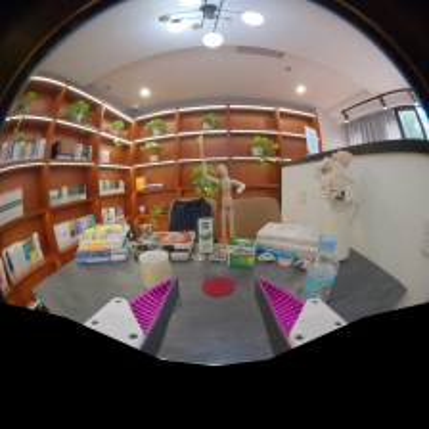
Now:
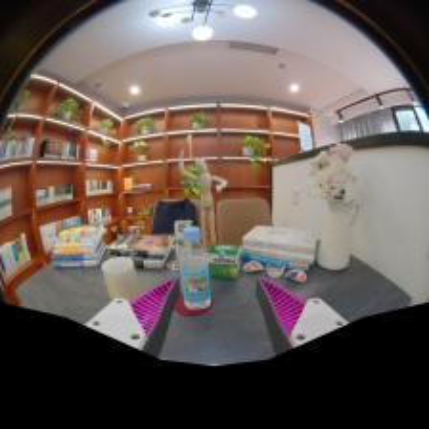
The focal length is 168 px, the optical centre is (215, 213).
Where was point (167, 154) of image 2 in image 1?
[179, 154]
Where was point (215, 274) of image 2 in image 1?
[235, 263]
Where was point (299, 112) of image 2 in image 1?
[306, 112]
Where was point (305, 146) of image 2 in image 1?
[311, 148]
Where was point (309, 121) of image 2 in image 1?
[315, 122]
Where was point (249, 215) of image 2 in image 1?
[260, 213]
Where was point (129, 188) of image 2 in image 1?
[141, 188]
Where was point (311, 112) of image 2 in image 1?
[317, 112]
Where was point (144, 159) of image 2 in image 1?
[156, 160]
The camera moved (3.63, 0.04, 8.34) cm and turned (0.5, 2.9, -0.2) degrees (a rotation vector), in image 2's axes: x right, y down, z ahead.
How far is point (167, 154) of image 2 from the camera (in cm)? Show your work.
Match in image 1: (179, 154)
Lens distortion: too large to triangulate
Depth by eye ≈ 229.5 cm
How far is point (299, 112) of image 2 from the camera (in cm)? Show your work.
Match in image 1: (306, 112)
Lens distortion: too large to triangulate
Depth by eye ≈ 211.5 cm
